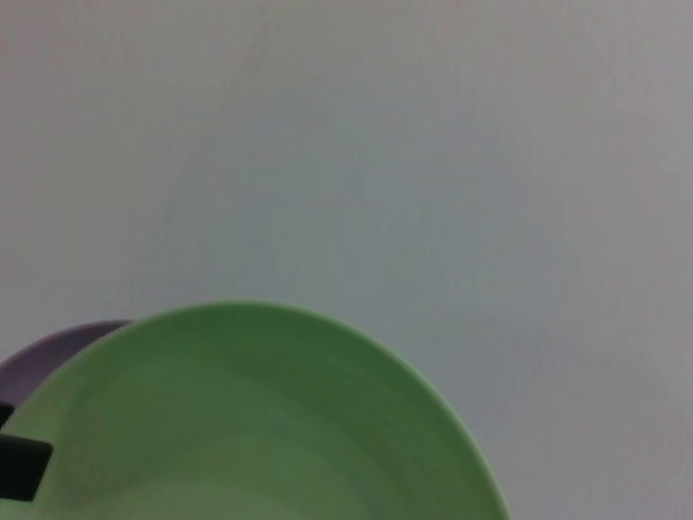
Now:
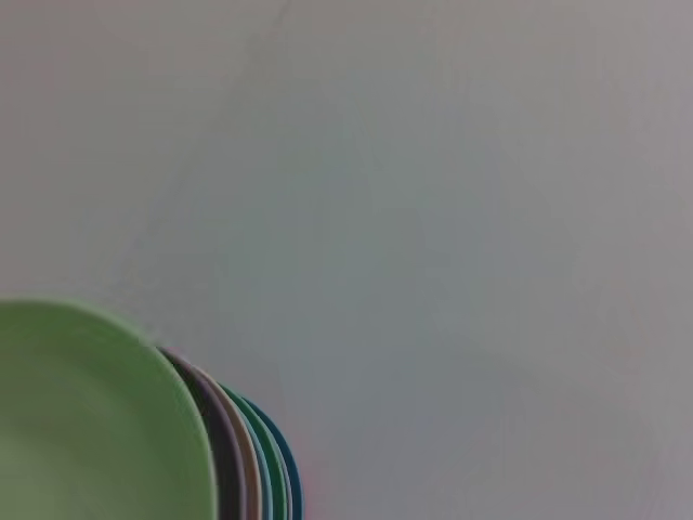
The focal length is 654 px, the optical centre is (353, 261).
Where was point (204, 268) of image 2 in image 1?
[228, 245]
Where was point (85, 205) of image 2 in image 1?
[104, 186]
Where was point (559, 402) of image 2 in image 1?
[592, 367]
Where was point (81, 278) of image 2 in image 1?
[106, 261]
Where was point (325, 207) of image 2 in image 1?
[347, 178]
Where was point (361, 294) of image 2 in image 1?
[387, 266]
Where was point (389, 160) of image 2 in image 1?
[410, 127]
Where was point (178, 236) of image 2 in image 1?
[199, 214]
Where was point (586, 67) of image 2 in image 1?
[610, 21]
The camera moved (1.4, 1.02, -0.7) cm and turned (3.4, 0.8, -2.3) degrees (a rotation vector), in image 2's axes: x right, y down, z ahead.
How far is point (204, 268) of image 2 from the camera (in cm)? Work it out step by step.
In image 1: (228, 245)
Lens distortion: small
Corrected for the turn = (228, 245) rotated by (-3.4, -0.8, 2.3) degrees = (218, 279)
Parallax in x = 218 - 204 = 14 px
Pixels from centre = 218 - 353 = -135 px
Depth = (focal length * move right - pixels from centre * move ahead) / parallax = (654 * 1.4 - (-135) * (-0.7)) / 14 = (915.6 - 94.5) / 14 = 821.1 / 14 = 58.6 cm
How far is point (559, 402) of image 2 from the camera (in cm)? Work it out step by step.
In image 1: (592, 367)
Lens distortion: small
Corrected for the turn = (592, 367) rotated by (-3.4, -0.8, 2.3) degrees = (579, 416)
Parallax in x = 579 - 559 = 20 px
Pixels from centre = 579 - 353 = 226 px
Depth = (focal length * move right - pixels from centre * move ahead) / parallax = (654 * 1.4 - 226 * (-0.7)) / 20 = (915.6 - (-158.2)) / 20 = 1073.8 / 20 = 53.7 cm
